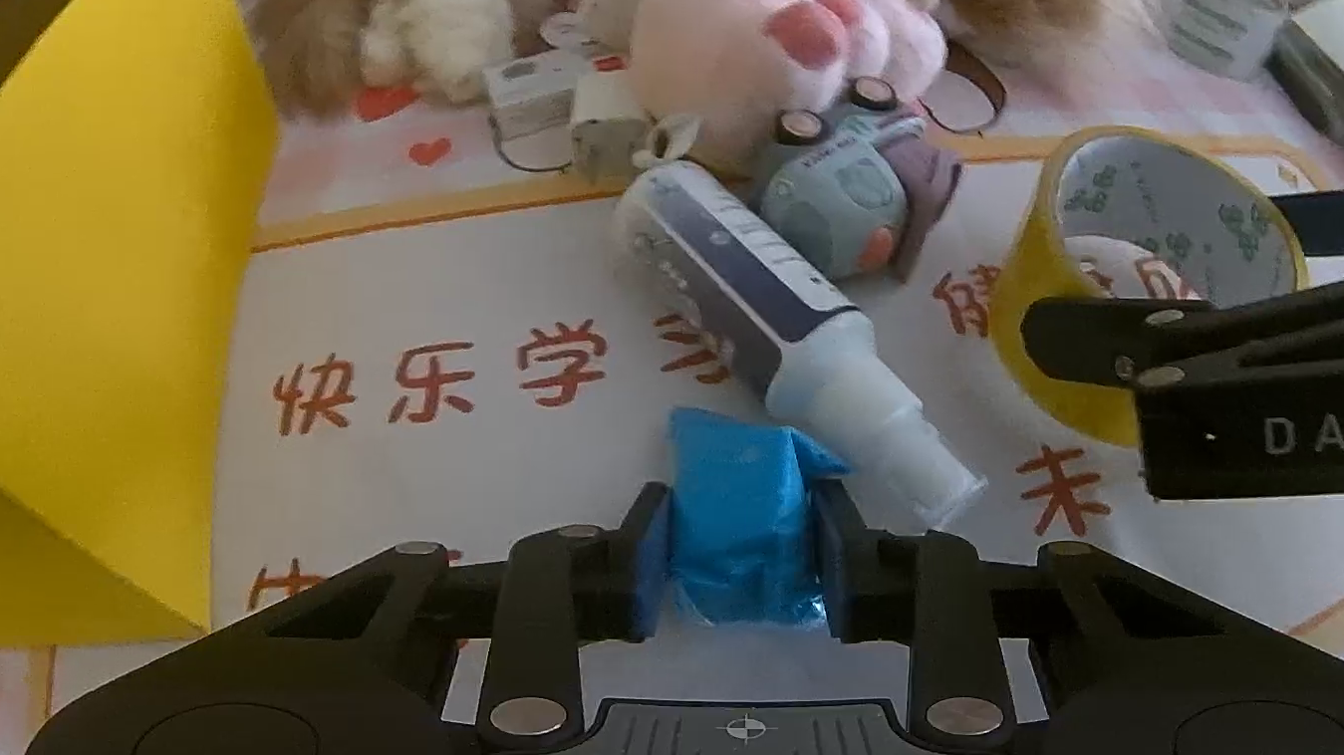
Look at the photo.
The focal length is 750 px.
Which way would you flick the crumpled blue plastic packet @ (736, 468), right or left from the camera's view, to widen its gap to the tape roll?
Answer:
left
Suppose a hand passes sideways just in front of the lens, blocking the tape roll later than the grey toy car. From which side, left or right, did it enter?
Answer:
left
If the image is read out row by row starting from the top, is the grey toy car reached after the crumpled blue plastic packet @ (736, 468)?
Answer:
no
